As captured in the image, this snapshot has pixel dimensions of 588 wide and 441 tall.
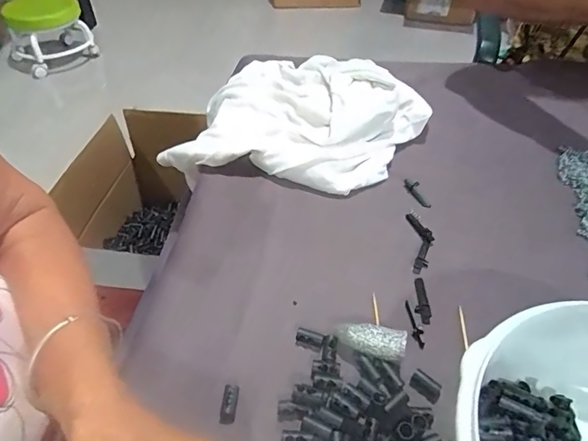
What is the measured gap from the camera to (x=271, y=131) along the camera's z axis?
45.1cm

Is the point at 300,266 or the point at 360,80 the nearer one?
the point at 300,266

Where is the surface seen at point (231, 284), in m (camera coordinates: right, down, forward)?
(-0.048, 0.049, 0.343)

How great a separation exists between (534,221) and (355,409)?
234 mm

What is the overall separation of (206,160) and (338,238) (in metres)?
0.152

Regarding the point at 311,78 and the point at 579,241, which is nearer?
the point at 579,241

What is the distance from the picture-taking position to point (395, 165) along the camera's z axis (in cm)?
43.5

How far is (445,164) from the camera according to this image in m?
0.441

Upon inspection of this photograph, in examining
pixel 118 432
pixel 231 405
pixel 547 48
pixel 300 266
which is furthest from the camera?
pixel 547 48

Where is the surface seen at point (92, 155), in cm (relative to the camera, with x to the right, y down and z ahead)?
(-41.1, -13.2, 90.5)

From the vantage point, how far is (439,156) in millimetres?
449

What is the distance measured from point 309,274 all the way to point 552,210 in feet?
0.731

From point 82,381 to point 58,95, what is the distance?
5.587 ft

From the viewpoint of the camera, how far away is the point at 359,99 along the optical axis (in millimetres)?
444

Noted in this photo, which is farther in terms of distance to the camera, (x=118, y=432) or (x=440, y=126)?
(x=440, y=126)

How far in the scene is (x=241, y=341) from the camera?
305 millimetres

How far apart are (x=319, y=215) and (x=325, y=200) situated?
0.020 meters

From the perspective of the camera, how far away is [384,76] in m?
0.446

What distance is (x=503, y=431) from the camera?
230 millimetres

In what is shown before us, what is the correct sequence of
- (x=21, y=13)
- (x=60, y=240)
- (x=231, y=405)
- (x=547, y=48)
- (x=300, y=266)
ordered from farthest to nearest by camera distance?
(x=21, y=13) > (x=547, y=48) > (x=300, y=266) > (x=60, y=240) > (x=231, y=405)

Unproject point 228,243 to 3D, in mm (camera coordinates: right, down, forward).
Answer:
(-55, 20, 369)

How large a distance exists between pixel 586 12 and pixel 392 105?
0.609 feet

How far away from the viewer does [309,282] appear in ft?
1.128
